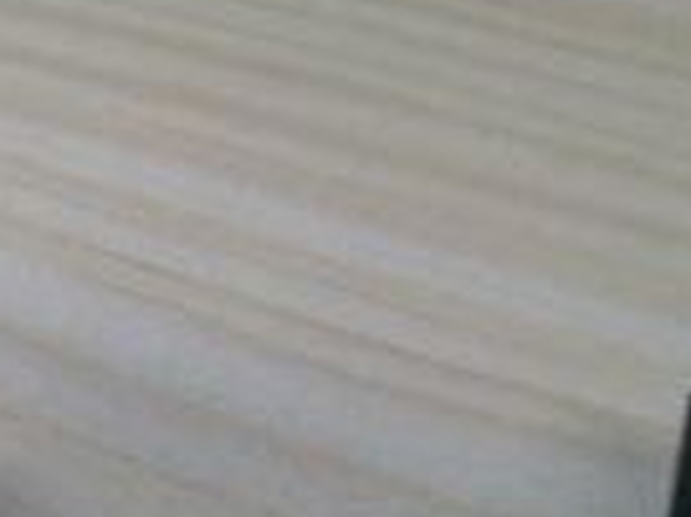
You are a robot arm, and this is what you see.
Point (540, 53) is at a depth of 0.15 meters.
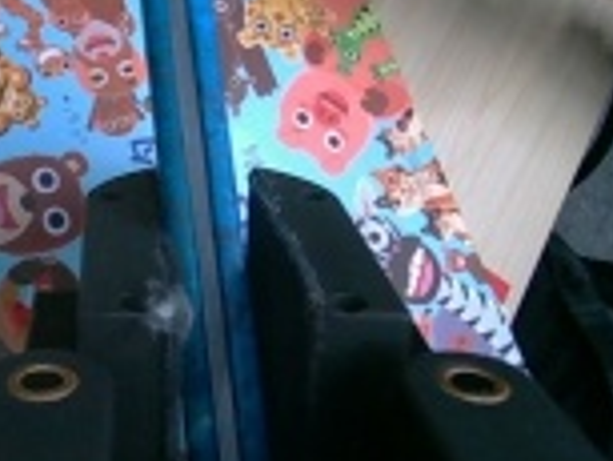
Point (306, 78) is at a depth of 0.43 meters.
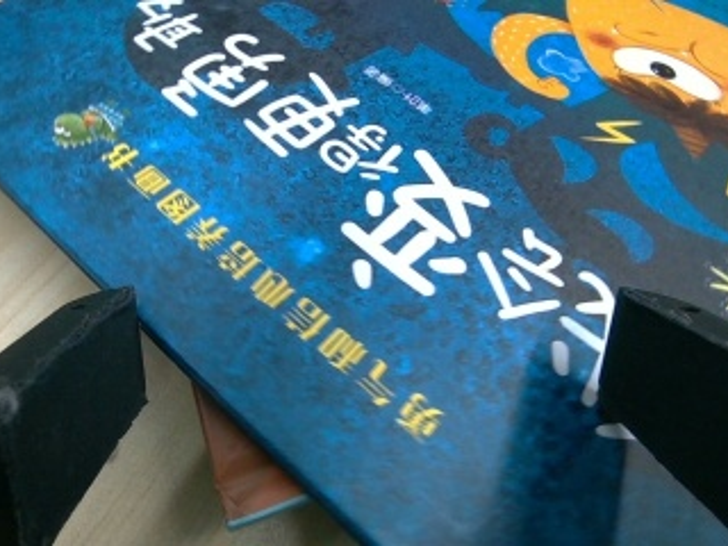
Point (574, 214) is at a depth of 0.12 meters.
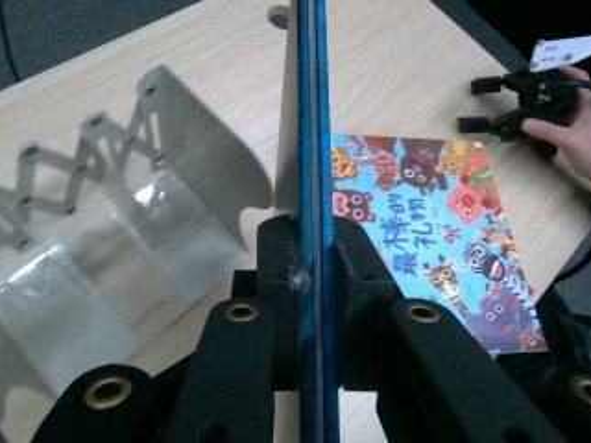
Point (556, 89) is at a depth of 0.51 meters.
